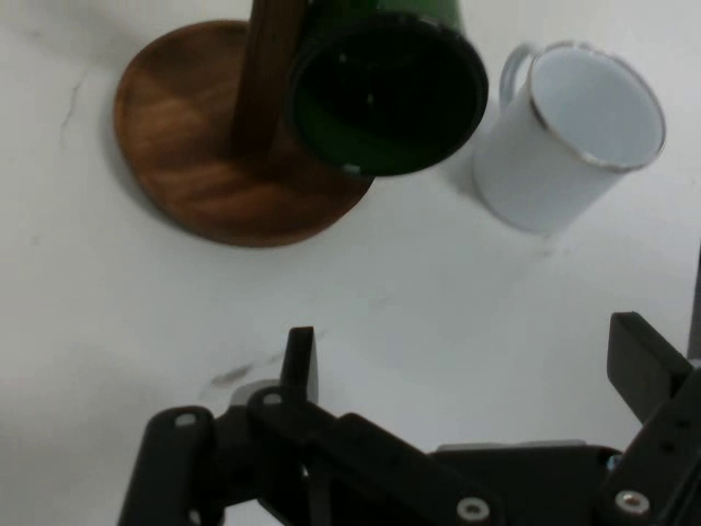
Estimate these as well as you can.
At what distance from the camera does point column 390, row 381 appear, in mm? A rough figure will do. Digits only.
Answer:
334
Range to point column 58, row 430, in mm? A rough figure will do. Digits only.
Answer:
279
Determine whether point column 48, row 255 is positioned farther from the camera than point column 680, row 475. Reply YES or NO.
Answer:
YES
What's the camera's distance to point column 681, row 69, in mm? A rough figure will do. Digits only.
Answer:
530
Point column 390, row 381 from point column 680, row 475, distance, in mm? A rough figure will do. Digits only.
Answer:
240
Is the separation between point column 523, row 127 and the camera under 500 millimeters? Reply YES or NO.
Answer:
YES
Estimate the distance from the camera to point column 207, row 156. I need it in mm. A rough figure will do. Digits only.
Answer:
350
